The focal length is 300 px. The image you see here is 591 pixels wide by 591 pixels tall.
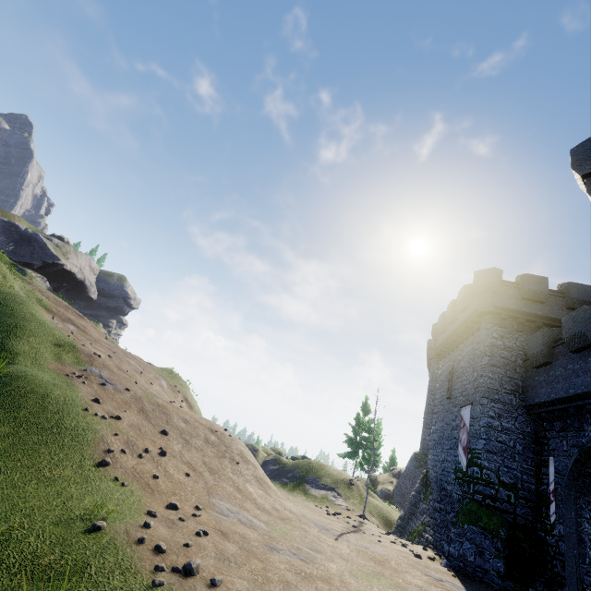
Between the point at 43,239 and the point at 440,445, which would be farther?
the point at 43,239

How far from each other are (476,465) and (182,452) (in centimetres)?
1541

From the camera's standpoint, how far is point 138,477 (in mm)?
8906

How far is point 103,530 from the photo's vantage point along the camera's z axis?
6.13 metres

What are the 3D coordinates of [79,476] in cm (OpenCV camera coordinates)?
(-554, 466, 759)

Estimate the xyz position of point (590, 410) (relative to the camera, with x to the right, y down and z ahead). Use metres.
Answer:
(12.60, 4.91, 12.62)

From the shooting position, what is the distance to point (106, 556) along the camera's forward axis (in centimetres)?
546

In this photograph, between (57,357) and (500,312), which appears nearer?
(57,357)

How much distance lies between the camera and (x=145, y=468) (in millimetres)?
9570

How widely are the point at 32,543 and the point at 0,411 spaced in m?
5.20

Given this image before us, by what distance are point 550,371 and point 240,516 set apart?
16579 mm

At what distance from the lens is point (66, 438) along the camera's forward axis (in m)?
8.78

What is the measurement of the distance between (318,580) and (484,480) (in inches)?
508

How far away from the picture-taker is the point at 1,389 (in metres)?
9.44

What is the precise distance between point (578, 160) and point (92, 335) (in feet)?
104

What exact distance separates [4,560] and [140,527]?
7.84 feet

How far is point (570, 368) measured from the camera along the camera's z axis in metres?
14.2

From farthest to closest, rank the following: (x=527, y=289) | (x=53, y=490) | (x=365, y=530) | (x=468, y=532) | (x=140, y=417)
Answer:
(x=527, y=289) > (x=365, y=530) > (x=468, y=532) > (x=140, y=417) > (x=53, y=490)

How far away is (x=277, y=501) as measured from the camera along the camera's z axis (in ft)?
44.2

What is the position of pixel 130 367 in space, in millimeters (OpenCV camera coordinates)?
(-11479, 4984, 20578)

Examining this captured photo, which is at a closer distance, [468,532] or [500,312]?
[468,532]

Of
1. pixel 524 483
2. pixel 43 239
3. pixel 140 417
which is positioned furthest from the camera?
pixel 43 239

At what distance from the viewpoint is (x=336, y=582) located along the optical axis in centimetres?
766
